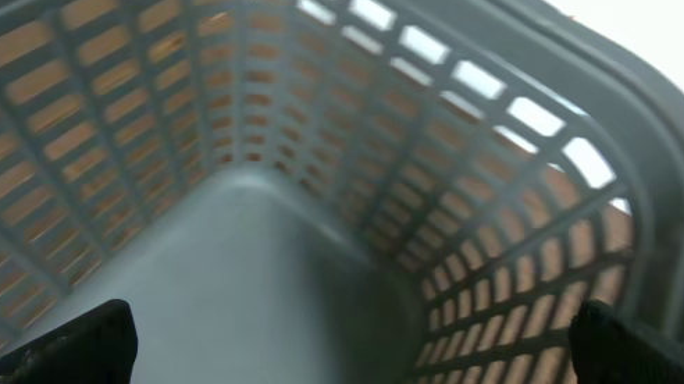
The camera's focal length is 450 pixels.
How far to the side of the end effector does the basket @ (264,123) lie? No need to be exact. Reply in plain English.

0.07 m to the left, roughly.

How much distance separates the camera from the basket? No need to be exact. Reply in plain English.

Approximately 0.37 m.

